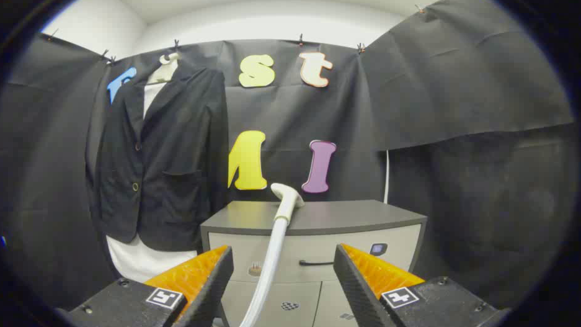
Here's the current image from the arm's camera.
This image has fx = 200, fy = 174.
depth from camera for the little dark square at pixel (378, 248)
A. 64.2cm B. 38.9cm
B.
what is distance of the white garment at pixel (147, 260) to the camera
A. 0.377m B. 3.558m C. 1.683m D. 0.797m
A.
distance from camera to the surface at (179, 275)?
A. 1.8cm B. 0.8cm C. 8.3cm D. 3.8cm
C.
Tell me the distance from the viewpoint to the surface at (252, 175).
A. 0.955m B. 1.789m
A.
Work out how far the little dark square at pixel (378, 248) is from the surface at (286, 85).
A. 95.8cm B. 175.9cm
A.
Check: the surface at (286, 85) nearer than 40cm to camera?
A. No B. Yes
A.
